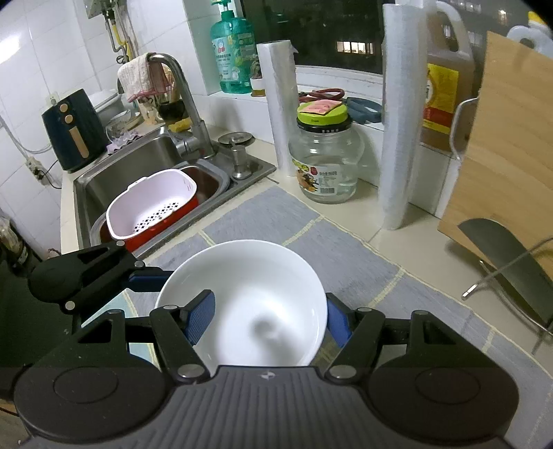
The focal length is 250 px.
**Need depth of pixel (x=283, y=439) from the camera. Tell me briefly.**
Looking through the camera, pixel (x=283, y=439) is about 3.6 cm away.

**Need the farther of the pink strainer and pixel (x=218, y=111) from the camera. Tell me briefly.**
Ranking the pink strainer and pixel (x=218, y=111) by depth, the farther comes out as pixel (x=218, y=111).

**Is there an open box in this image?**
Nope

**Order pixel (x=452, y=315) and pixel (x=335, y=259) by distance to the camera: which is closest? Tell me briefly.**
From the camera's viewpoint, the closer of pixel (x=452, y=315) and pixel (x=335, y=259) is pixel (x=452, y=315).

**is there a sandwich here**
Nope

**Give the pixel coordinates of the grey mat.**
(x=270, y=214)

